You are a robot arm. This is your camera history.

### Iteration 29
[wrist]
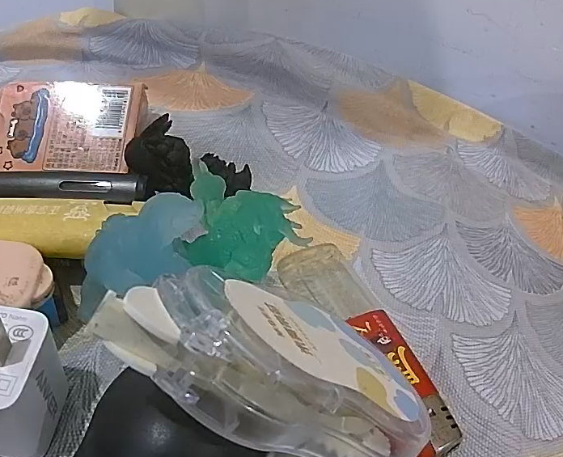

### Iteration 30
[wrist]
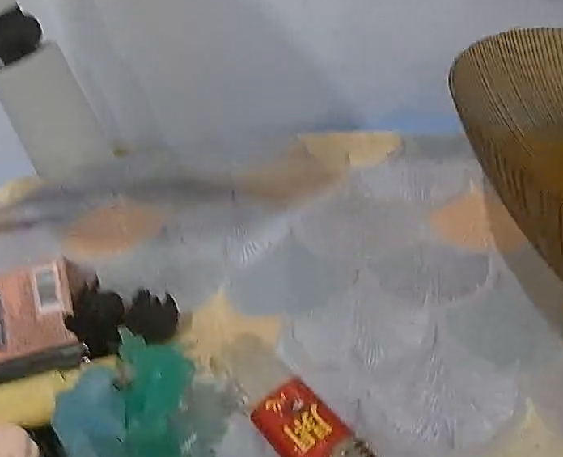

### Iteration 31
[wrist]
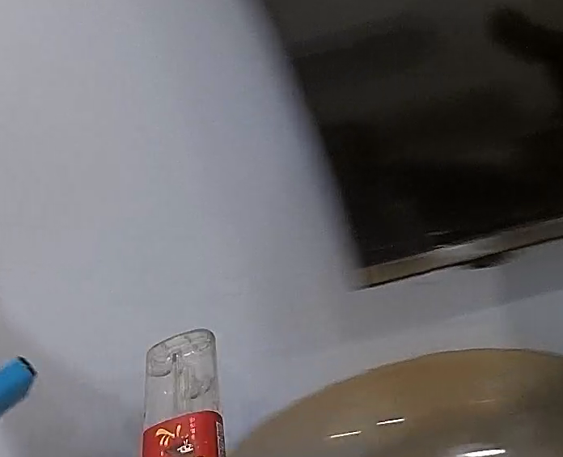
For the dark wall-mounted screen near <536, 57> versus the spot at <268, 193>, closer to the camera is the dark wall-mounted screen near <536, 57>.
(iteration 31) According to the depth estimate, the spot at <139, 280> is 317 mm from the camera.
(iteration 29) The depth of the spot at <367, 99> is 255 mm.
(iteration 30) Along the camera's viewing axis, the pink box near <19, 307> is 179 mm out.
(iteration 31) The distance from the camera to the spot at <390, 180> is 203 mm.
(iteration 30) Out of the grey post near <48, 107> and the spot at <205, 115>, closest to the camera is the grey post near <48, 107>.
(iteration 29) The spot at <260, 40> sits 256 mm from the camera.
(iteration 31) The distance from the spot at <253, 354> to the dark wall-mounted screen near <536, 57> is 253 mm.
